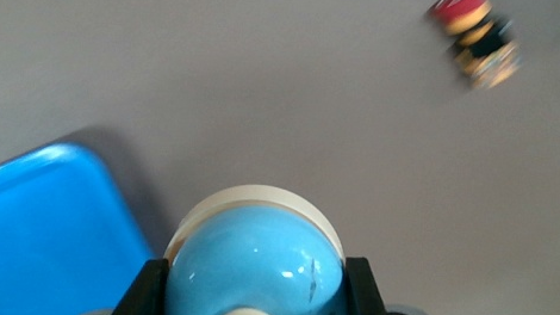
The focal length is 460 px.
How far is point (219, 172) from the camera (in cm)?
40.8
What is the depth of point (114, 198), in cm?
37.9
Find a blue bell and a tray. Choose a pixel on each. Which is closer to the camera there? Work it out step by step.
Blue bell: at (255, 300), depth ≈ 12.4 cm
Tray: at (10, 241), depth ≈ 41.5 cm
Compare the depths: 12.4 < 41.5
Closer to the camera: blue bell
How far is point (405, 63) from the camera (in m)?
0.389
